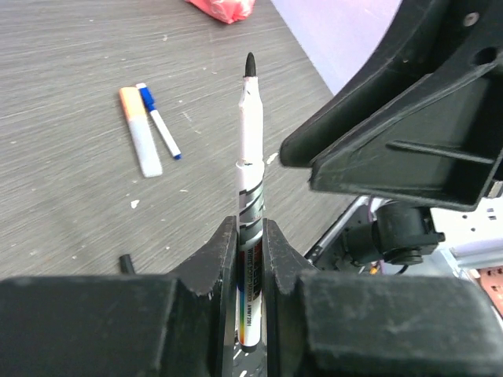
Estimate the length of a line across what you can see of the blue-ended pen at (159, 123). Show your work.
Actual size ≈ 11.0 cm
Opposite edges: (139, 83), (178, 159)
Apparent size = √((178 - 139)² + (159 - 83)²) = 85 px
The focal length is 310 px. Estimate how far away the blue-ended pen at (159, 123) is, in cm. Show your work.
Depth = focal length · actual size / apparent size = 310 · 11.0 / 85 = 40.1 cm
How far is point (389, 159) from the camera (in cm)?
12.8
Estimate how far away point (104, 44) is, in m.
0.403
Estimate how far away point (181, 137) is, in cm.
42.0
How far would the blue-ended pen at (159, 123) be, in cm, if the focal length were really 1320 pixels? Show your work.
Depth = focal length · actual size / apparent size = 1320 · 11.0 / 85 = 170.8 cm
